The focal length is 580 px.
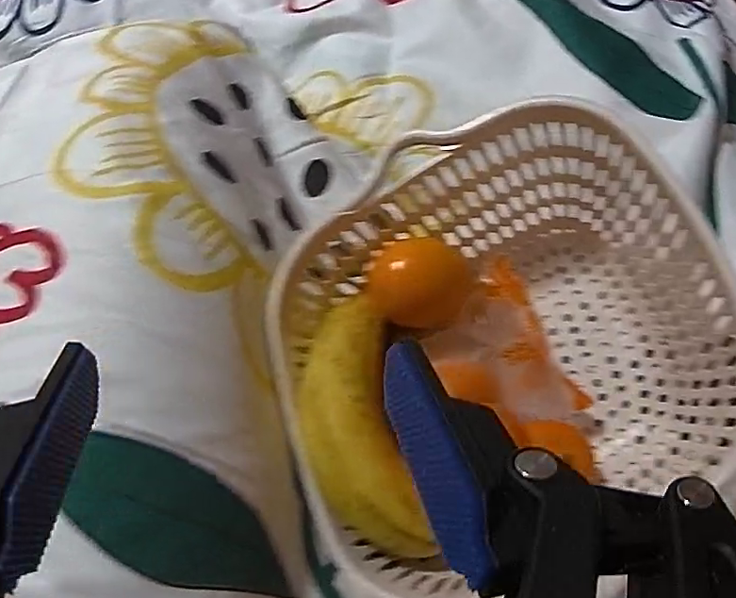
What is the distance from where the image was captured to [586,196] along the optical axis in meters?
0.241

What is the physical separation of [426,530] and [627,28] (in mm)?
337

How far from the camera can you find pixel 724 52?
31.9cm

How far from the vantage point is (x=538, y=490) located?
8.0 cm

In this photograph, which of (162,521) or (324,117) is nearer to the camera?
(162,521)

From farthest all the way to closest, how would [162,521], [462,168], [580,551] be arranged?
[462,168] > [162,521] > [580,551]

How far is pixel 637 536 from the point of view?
7.7cm

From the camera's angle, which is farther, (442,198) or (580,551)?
(442,198)

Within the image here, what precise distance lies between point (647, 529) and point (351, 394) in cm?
14.2

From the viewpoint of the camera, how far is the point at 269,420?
0.682ft

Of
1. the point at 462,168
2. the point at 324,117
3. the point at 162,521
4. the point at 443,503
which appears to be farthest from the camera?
the point at 324,117

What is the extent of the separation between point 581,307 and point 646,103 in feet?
0.415

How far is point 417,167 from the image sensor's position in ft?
0.763

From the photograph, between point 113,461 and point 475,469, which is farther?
point 113,461

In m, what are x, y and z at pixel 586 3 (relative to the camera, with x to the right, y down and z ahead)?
(0.168, -0.199, 0.358)

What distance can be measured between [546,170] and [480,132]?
0.038 meters

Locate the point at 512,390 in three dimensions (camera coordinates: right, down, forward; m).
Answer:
(0.057, 0.037, 0.222)

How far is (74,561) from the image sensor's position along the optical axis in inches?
4.95

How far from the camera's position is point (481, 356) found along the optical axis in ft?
0.757

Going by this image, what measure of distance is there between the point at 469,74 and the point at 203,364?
23.9 centimetres

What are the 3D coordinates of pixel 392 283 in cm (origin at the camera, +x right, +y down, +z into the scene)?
(1.0, -0.6, 23.9)

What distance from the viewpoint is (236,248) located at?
0.767 feet

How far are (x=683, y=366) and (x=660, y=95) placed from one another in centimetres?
16.6
